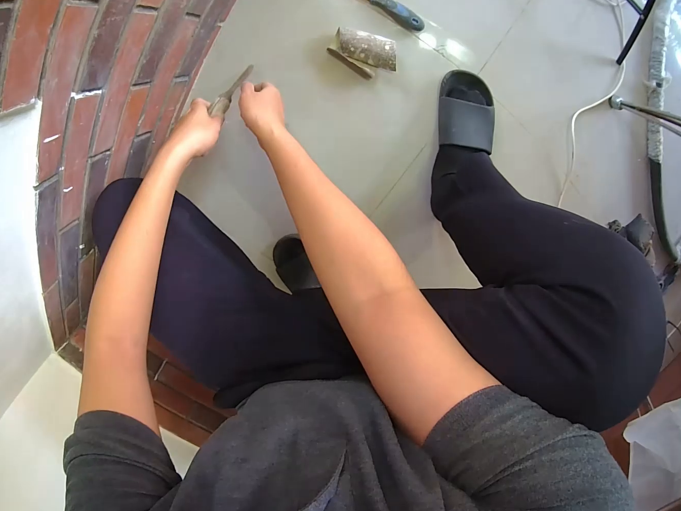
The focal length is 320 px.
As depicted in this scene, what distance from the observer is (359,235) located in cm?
32.9

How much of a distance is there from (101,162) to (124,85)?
0.476ft

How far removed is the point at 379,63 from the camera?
0.488m

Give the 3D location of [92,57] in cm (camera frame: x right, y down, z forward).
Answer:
(-29.7, -24.1, 23.6)

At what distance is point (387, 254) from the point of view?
319 millimetres

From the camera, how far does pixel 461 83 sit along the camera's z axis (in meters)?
0.483

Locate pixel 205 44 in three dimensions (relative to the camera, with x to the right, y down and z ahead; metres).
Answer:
(-0.255, -0.411, 0.473)

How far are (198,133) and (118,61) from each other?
0.568ft

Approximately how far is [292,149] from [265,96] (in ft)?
0.387

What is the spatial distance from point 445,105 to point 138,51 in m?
0.524

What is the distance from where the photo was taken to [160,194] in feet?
1.080

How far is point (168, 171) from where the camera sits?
0.332 metres

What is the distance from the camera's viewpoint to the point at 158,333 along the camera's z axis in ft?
1.310

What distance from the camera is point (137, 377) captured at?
274mm

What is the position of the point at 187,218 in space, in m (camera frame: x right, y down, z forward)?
(-0.223, -0.053, 0.424)

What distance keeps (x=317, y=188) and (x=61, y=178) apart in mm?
384

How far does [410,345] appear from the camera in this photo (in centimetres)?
24.1
